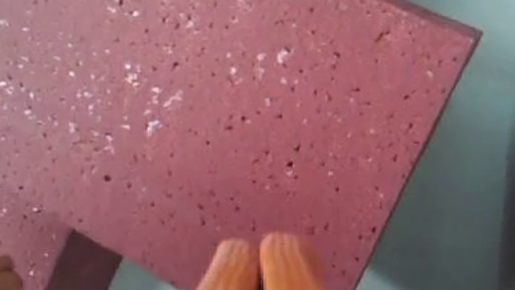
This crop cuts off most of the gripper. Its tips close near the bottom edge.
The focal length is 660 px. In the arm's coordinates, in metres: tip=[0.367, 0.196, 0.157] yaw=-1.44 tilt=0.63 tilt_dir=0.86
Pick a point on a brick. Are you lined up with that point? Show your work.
Brick: pixel (180, 88)
Going straight down, the gripper lands at: (381, 245)
Offset right in the picture ≈ -0.062 m
Offset up in the picture ≈ 0.049 m
Picture right, in the arm's axes = (cos(yaw), sin(yaw)) = (cos(-1.44), sin(-1.44)) = (0.130, -0.991)
Picture up, in the arm's axes = (-sin(yaw), cos(yaw)) = (0.991, 0.130)
Move = offset right * picture right + offset up * picture up = -0.062 * (0.130, -0.991) + 0.049 * (0.991, 0.130) = (0.040, 0.068) m
Goal = tip + move = (0.367, 0.196) + (0.040, 0.068) = (0.407, 0.264) m
Distance to move = sqrt(0.040^2 + 0.068^2) = 0.079 m
Lined up (within 0.02 m)? 0.079 >= 0.02, so no
